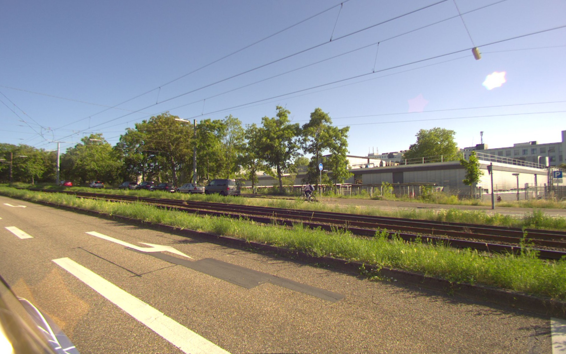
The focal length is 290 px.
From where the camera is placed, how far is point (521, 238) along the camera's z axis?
336 inches

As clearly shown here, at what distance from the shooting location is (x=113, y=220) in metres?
11.3

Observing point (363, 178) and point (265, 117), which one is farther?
point (363, 178)

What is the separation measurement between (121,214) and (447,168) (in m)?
43.3

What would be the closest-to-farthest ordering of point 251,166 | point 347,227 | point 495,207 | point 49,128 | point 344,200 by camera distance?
point 347,227
point 495,207
point 344,200
point 49,128
point 251,166

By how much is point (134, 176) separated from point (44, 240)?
72.7 metres

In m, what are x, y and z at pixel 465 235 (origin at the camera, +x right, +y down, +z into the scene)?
(5.41, 1.66, 8.52)

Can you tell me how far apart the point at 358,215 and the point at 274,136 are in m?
20.2

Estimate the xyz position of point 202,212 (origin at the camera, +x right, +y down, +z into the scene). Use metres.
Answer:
(-3.71, 1.71, 14.27)

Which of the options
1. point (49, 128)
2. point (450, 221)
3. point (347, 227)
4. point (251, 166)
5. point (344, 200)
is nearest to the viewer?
point (347, 227)

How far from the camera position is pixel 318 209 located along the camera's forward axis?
14.9 m

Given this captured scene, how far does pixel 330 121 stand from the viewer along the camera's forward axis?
34.4m

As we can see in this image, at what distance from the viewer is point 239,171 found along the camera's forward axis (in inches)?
1656

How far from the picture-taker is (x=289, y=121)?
35.2m

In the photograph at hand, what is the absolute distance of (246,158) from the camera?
1670 inches

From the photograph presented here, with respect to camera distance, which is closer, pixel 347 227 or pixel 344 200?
pixel 347 227

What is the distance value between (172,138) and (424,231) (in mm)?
46948

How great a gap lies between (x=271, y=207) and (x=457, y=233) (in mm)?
9808

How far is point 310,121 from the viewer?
3494cm

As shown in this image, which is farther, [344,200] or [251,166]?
[251,166]

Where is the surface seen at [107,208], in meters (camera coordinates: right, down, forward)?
(-7.45, 1.37, 12.79)

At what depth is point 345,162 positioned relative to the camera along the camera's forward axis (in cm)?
3246

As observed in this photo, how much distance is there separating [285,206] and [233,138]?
36.9 metres
